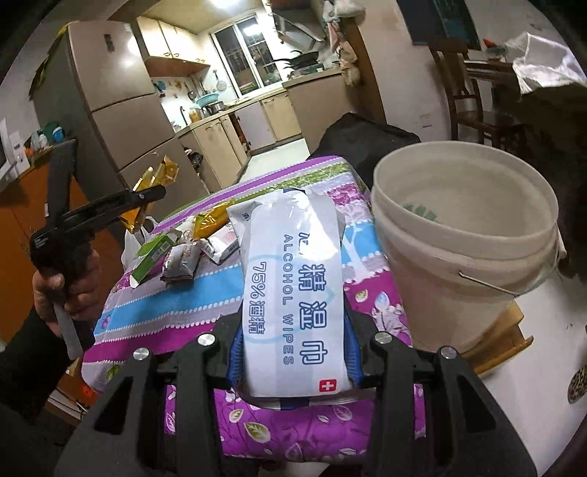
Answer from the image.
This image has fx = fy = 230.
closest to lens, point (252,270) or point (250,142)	point (252,270)
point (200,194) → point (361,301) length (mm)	1414
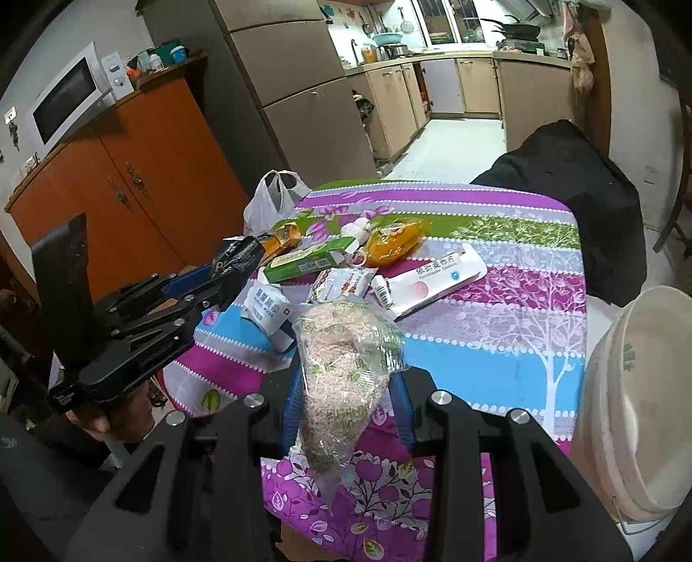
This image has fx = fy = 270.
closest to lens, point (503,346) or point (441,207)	point (503,346)
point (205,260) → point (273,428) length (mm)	1062
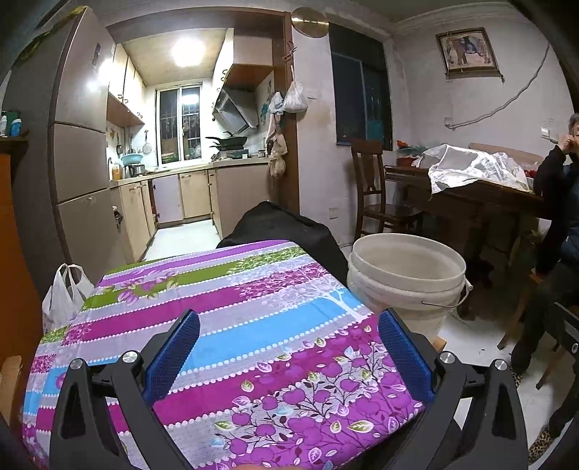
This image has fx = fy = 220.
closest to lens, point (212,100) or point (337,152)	point (337,152)
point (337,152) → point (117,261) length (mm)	1770
